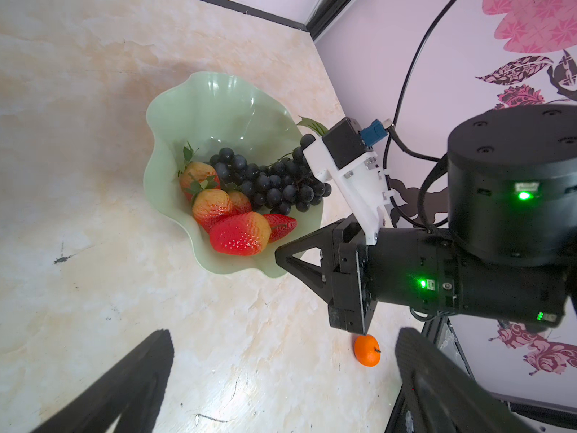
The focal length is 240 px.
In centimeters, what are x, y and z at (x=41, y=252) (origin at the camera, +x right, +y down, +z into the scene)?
(-19.6, 2.7, 18.9)

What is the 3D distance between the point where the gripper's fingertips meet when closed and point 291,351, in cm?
25.3

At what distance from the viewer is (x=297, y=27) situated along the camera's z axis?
1.889ft

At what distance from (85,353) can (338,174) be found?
23.8 cm

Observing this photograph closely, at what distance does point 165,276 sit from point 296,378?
0.204 m

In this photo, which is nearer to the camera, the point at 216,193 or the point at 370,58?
the point at 216,193

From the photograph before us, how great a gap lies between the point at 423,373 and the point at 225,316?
233 mm

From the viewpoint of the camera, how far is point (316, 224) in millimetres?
321

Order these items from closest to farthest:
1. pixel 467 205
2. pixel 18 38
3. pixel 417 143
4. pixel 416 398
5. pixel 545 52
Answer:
pixel 416 398
pixel 467 205
pixel 18 38
pixel 545 52
pixel 417 143

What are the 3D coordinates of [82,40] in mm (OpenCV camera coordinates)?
(-217, -172, 241)

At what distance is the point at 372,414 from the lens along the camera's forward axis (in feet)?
1.290

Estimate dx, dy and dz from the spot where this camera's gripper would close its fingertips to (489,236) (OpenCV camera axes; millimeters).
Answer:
(109, -37, 35)

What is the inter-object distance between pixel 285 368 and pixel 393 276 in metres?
0.204

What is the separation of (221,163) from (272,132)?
9.7cm

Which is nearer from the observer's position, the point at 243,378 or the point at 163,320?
the point at 163,320

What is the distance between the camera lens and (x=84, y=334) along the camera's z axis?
7.68 inches

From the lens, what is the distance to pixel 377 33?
21.80 inches

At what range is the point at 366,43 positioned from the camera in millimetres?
575

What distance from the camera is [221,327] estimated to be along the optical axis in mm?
269

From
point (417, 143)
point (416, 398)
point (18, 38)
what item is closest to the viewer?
point (416, 398)

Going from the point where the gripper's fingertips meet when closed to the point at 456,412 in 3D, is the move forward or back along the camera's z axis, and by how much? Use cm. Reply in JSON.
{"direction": "back", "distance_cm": 2.9}

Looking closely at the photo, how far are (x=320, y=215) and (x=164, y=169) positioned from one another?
19.2cm

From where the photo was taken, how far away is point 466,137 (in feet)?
0.437

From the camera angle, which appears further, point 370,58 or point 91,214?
point 370,58

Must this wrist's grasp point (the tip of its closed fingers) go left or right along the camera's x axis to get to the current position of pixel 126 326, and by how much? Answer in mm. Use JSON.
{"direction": "left", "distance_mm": 140}

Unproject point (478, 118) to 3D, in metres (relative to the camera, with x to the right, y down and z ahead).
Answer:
(0.112, -0.054, 0.144)

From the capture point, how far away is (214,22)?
1.228 feet
